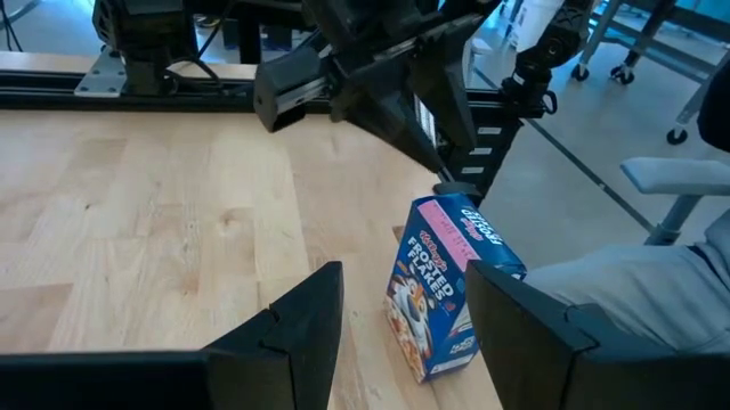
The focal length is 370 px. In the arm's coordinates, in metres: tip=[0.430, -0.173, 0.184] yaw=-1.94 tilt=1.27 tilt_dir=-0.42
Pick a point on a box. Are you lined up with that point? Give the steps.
Box: at (444, 284)
Where the gripper would land if lowered straight down: below the picture
Error right in the picture ~ 0.048 m
Error up in the picture ~ 0.071 m
Picture right, in the arm's axes = (cos(yaw), sin(yaw)) = (cos(-1.94), sin(-1.94)) = (-0.361, -0.933)
Picture up, in the arm's axes = (-sin(yaw), cos(yaw)) = (0.933, -0.361)
Move = error right * picture right + error up * picture up = 0.048 * (-0.361, -0.933) + 0.071 * (0.933, -0.361) = (0.049, -0.070) m
New position = tip + move = (0.430, -0.173) + (0.049, -0.070) = (0.479, -0.243) m
Distance to move = sqrt(0.049**2 + (-0.070)**2) = 0.085 m
Lined up (within 0.02 m)? 0.085 >= 0.02, so no
